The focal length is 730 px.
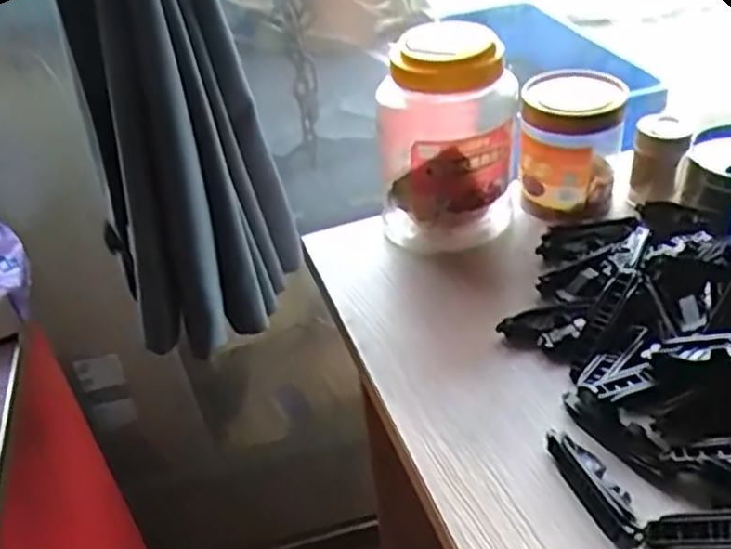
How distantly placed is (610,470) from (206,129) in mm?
427

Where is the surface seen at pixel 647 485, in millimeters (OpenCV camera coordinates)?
(162, 121, 417)

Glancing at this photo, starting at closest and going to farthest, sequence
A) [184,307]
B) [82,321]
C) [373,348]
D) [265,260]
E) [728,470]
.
[728,470] → [373,348] → [184,307] → [265,260] → [82,321]

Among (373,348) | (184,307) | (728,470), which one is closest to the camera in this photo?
(728,470)

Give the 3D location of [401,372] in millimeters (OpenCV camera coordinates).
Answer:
(26, 69, 512)

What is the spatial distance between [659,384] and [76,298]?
31.97 inches

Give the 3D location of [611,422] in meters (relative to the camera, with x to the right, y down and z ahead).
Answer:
(0.150, 0.090, 0.443)

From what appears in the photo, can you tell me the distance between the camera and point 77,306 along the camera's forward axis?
1.022 m

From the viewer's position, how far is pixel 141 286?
2.136ft

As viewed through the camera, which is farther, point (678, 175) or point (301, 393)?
point (301, 393)

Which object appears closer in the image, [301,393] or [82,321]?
[82,321]

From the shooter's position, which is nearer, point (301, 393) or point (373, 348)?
point (373, 348)

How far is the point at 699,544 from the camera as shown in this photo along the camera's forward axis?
1.212ft

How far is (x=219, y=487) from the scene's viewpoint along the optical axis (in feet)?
4.445

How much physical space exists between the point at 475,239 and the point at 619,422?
0.229 metres

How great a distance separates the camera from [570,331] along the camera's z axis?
507 millimetres

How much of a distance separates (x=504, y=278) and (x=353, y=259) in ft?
0.459

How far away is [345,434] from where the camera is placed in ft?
4.445

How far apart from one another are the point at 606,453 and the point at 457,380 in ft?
0.373

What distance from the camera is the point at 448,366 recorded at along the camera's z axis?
522 millimetres

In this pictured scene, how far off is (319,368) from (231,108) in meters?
0.865

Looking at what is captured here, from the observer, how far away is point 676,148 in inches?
24.47

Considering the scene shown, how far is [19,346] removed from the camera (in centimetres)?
66.8
